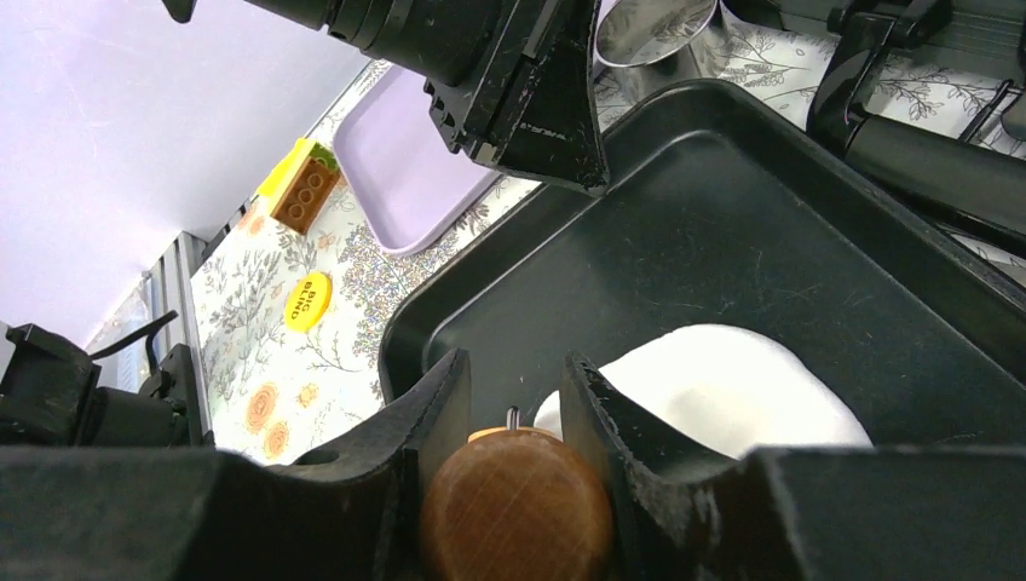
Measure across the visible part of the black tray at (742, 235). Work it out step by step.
Real size ≈ 22.9 cm
Opposite edges: (465, 249), (995, 269)
Apparent size = √((995 − 465)² + (269 − 249)²) = 530 px
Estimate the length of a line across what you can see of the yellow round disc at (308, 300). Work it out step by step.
Real size ≈ 5.0 cm
Opposite edges: (290, 329), (325, 275)
Apparent size = √((325 − 290)² + (329 − 275)²) = 64 px
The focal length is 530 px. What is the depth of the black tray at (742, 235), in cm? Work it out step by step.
Distance from the camera = focal length × real size ÷ apparent size = 530 × 22.9 ÷ 530 = 22.9 cm
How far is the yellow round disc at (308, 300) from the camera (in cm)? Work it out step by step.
Distance from the camera = focal length × real size ÷ apparent size = 530 × 5.0 ÷ 64 = 41.4 cm
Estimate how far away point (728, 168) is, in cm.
25.8
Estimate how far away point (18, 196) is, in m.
0.55
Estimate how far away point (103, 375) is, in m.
0.59
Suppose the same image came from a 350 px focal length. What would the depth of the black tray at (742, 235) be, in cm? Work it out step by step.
Distance from the camera = focal length × real size ÷ apparent size = 350 × 22.9 ÷ 530 = 15.1 cm
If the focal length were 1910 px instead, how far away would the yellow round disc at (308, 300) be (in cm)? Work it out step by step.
Distance from the camera = focal length × real size ÷ apparent size = 1910 × 5.0 ÷ 64 = 149.2 cm
